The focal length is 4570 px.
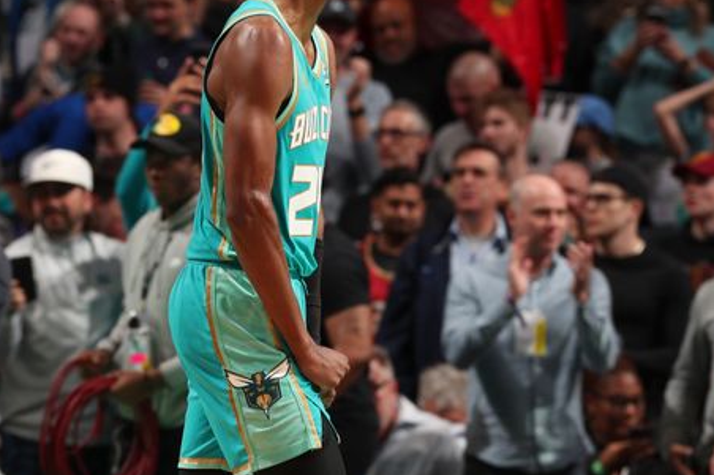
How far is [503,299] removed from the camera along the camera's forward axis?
48.9 feet

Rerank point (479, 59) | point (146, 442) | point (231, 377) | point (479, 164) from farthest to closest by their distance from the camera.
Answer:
point (479, 59) → point (479, 164) → point (146, 442) → point (231, 377)

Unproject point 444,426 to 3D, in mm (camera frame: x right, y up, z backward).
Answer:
(314, -678, -16350)

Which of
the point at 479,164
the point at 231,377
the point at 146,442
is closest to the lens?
the point at 231,377

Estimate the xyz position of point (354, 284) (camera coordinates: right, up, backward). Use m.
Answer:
(-0.01, -0.15, -14.09)

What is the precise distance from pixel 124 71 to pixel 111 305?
13.6ft

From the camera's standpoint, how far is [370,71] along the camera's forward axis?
21.3 meters

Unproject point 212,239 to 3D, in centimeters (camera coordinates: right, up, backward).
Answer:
(-30, 0, -945)

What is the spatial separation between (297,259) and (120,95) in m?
9.40

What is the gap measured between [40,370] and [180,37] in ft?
16.8

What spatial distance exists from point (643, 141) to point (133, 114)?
3.57 metres

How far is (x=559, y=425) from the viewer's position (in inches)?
593

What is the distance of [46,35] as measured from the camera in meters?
21.8

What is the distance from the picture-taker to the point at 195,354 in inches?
374

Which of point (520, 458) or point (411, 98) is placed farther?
point (411, 98)

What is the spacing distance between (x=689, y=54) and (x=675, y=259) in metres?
3.81

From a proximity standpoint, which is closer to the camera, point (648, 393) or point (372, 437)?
point (372, 437)

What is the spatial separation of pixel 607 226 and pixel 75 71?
359 cm

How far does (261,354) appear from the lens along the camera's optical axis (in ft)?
30.6

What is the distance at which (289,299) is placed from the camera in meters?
9.16

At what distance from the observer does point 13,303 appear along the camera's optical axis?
15.0 m

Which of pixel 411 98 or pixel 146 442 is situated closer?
pixel 146 442

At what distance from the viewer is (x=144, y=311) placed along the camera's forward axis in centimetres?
1373
